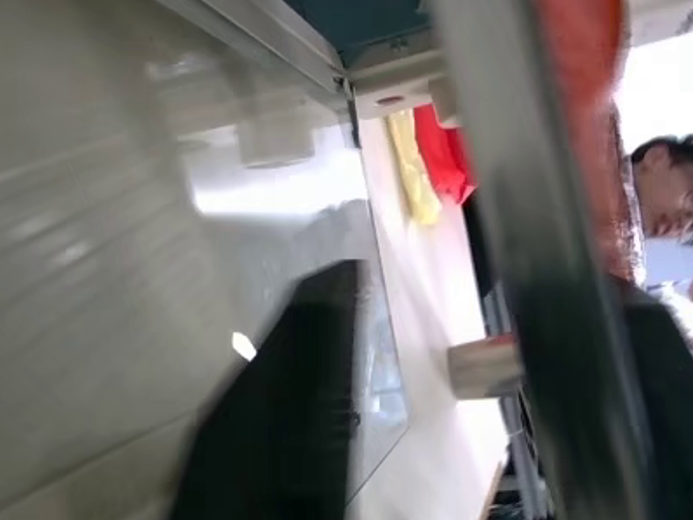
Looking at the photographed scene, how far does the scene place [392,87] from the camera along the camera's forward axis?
34.6cm

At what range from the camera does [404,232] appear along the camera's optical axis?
1.618 feet

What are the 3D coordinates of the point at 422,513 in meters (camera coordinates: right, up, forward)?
(0.046, -0.153, 0.415)

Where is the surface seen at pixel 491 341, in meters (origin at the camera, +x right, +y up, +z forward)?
(0.132, -0.074, 0.617)

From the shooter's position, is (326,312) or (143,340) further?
(143,340)

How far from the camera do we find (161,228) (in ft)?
0.658

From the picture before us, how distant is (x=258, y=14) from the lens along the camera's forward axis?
26.6 centimetres

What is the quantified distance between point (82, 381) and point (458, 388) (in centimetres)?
47.7

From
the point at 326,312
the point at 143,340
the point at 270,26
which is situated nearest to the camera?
the point at 326,312

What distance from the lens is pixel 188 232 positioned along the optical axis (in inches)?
8.38

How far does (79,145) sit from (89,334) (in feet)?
0.154

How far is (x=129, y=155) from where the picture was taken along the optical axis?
7.52 inches

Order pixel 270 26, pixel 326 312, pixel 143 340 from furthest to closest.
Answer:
1. pixel 270 26
2. pixel 143 340
3. pixel 326 312

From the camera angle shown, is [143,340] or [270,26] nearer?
[143,340]

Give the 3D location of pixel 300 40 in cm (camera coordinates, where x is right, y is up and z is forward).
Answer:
(-2.0, 9.7, 30.0)

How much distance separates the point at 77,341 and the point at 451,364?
1.555 feet

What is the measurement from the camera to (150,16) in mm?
202

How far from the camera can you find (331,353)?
7.9 centimetres

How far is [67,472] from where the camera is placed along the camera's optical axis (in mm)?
153

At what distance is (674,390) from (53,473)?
5.11 inches

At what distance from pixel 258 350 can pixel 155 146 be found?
5.39 inches

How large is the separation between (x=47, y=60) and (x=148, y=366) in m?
0.080
